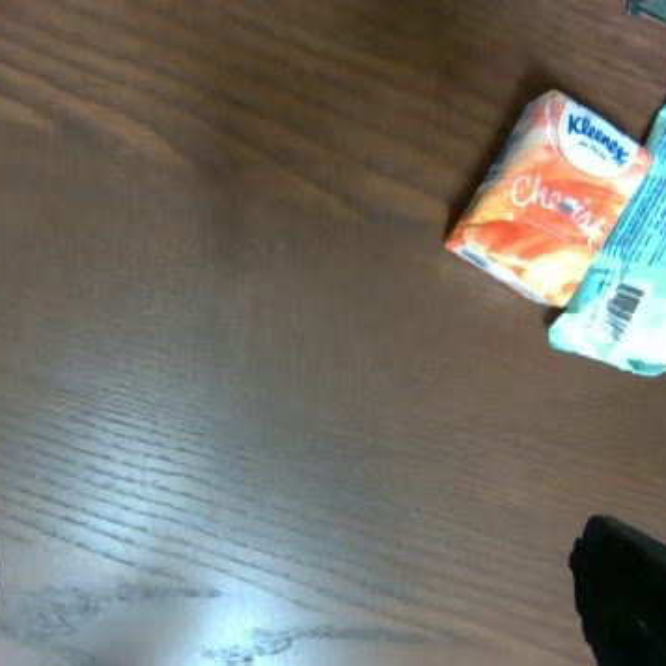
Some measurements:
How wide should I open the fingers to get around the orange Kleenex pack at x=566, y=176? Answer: 5.3 centimeters
